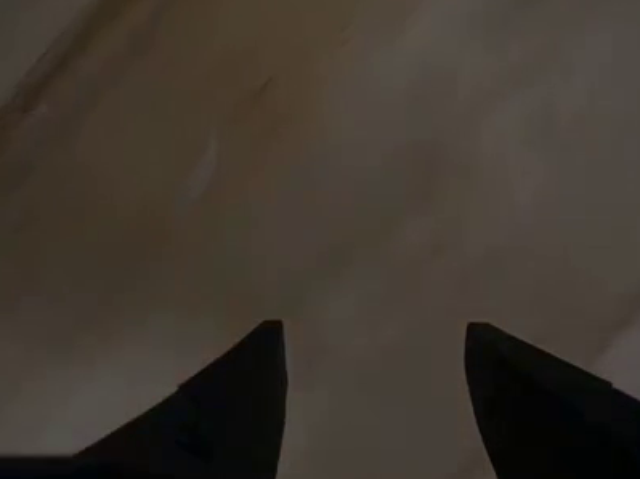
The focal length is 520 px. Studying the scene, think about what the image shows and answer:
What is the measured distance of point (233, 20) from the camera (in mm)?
102

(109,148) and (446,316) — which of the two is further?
(446,316)

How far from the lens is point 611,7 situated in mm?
111

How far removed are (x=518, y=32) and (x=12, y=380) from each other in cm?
13.3

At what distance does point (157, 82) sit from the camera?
0.10 m

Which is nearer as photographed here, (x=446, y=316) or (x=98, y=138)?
(x=98, y=138)

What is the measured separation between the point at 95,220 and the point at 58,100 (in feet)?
0.08

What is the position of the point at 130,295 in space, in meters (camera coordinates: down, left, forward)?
(0.012, 0.041, 0.113)

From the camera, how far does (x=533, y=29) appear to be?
0.362 feet

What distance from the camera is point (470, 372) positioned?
0.10 m

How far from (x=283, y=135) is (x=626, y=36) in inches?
3.11

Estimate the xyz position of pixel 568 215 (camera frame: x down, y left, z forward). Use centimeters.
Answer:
(-0.6, -5.9, 12.2)

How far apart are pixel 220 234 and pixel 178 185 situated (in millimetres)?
13

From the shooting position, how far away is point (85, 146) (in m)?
0.10

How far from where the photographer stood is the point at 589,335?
0.434 ft

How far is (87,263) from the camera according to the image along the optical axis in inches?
4.32

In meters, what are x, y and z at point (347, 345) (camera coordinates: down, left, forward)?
(0.025, -0.007, 0.123)

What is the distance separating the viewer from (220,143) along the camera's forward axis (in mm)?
107

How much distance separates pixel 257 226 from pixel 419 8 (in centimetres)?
5.6

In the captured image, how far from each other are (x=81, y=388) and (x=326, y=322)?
0.06m
